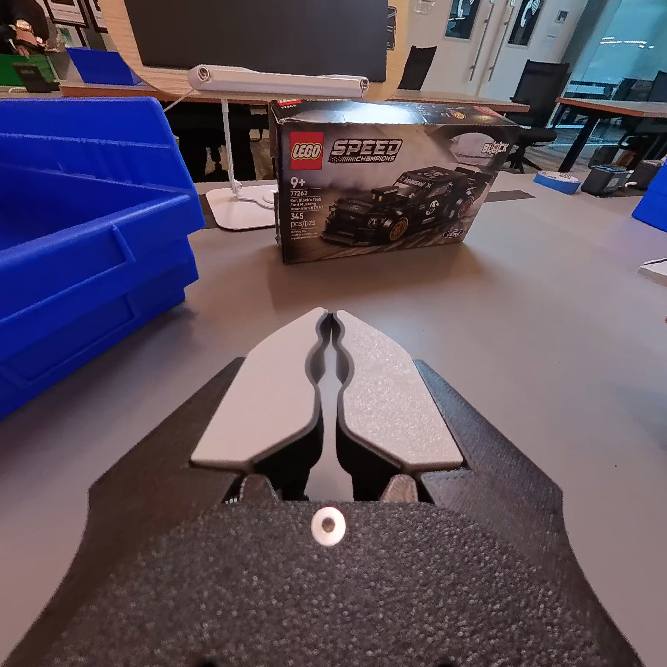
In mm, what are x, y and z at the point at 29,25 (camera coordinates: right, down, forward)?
(-1321, -1335, 1214)

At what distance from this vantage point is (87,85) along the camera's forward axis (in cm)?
112.8

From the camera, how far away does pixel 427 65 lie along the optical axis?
2228 millimetres

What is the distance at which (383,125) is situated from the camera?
253 mm

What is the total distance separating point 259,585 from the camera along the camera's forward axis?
1.67 inches

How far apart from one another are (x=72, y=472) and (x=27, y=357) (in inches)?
2.80

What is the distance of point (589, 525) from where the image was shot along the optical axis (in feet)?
0.521

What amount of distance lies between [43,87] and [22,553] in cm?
185.2

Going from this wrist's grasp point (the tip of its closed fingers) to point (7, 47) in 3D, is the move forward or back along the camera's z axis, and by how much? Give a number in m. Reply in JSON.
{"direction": "forward", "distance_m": 1.084}

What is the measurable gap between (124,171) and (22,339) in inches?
5.69

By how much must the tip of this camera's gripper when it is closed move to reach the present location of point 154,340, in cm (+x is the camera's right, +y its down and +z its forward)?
(-15.1, 1.5, 9.4)

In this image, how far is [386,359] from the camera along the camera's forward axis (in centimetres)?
9.5

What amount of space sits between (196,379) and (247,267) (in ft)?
0.525

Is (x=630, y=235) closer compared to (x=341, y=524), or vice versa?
(x=341, y=524)

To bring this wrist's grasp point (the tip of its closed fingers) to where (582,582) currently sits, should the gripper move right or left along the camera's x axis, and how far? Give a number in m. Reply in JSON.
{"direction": "right", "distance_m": 0.042}

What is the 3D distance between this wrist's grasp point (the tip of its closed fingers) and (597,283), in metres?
0.396

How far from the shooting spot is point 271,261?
0.339 meters

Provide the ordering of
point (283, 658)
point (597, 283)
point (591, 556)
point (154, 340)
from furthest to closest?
point (597, 283), point (154, 340), point (591, 556), point (283, 658)

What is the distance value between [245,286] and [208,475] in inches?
10.30

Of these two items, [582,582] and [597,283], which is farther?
[597,283]

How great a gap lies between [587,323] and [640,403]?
3.86 inches

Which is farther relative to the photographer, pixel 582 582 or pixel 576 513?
pixel 576 513

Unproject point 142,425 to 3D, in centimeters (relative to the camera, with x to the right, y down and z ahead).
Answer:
(-12.6, 6.1, 18.4)

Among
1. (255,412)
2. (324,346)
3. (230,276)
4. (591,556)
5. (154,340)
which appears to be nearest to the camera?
(255,412)

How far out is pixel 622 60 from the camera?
440.1cm

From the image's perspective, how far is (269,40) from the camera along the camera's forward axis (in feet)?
1.016

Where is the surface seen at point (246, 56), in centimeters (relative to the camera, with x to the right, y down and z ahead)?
(-9.5, -30.5, 30.8)
